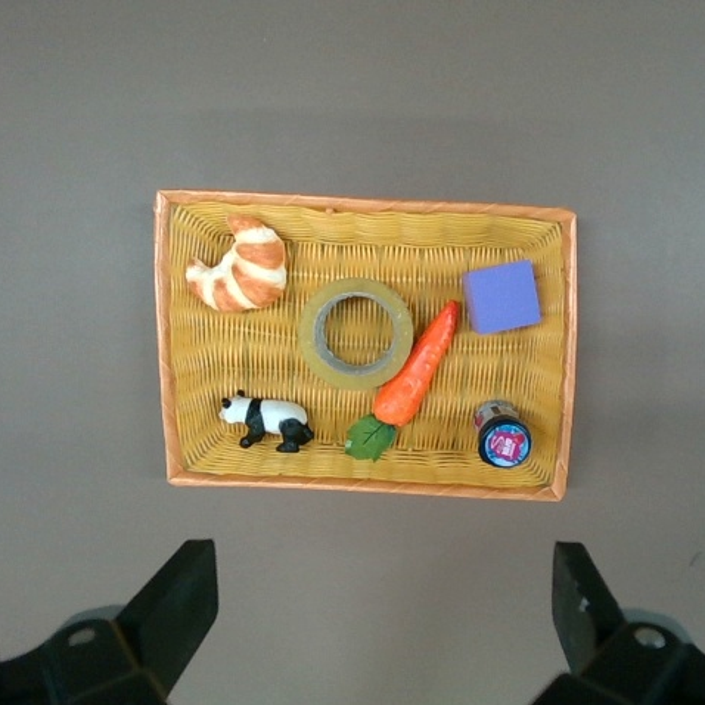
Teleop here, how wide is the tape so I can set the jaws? I'd put it at 11.0 centimeters.
